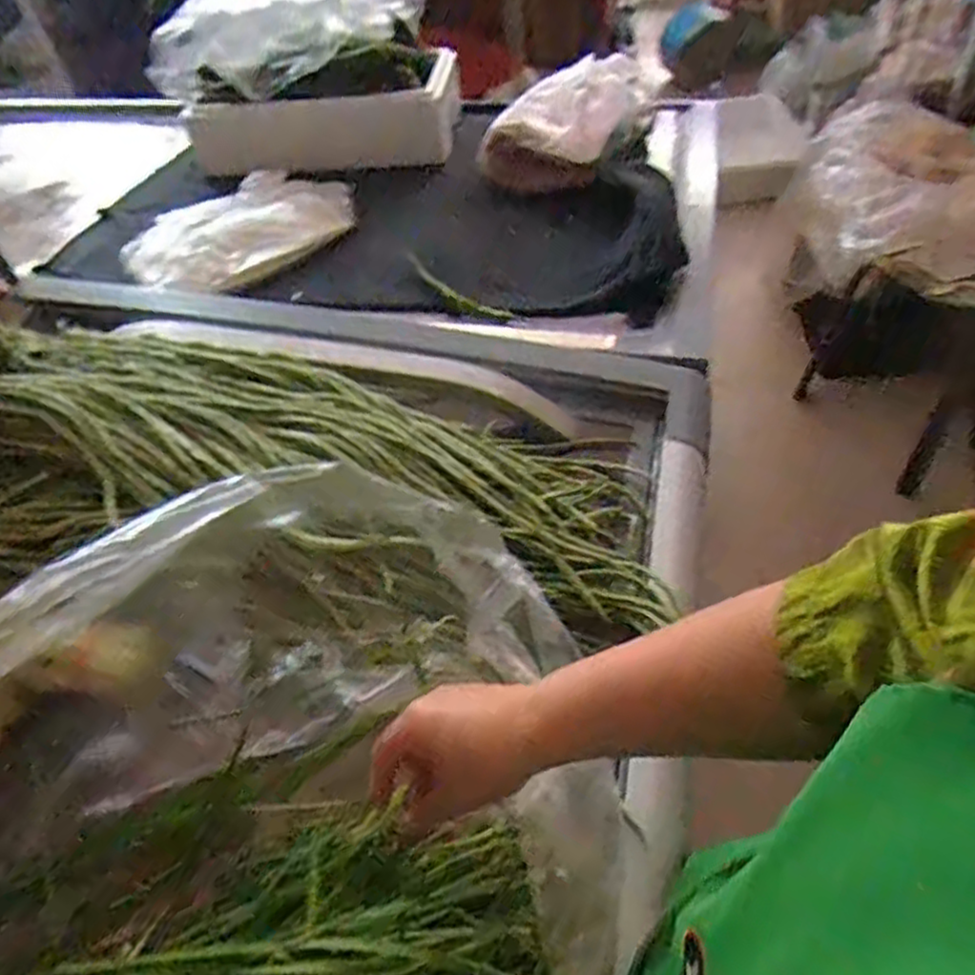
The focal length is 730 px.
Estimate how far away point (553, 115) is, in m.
1.028
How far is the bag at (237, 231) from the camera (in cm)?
102.0
